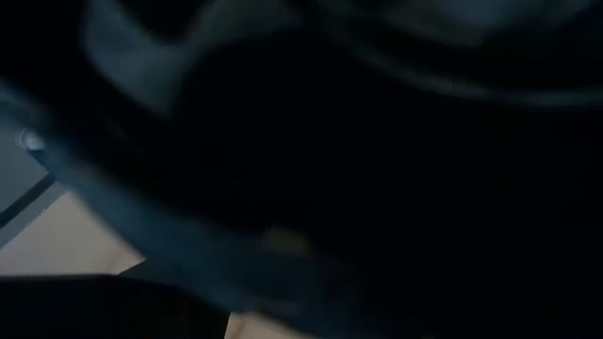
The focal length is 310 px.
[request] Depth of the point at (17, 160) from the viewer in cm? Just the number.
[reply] 154.0
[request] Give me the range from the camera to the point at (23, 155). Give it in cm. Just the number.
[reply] 155.7
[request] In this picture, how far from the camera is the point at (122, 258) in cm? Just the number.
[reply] 37.6
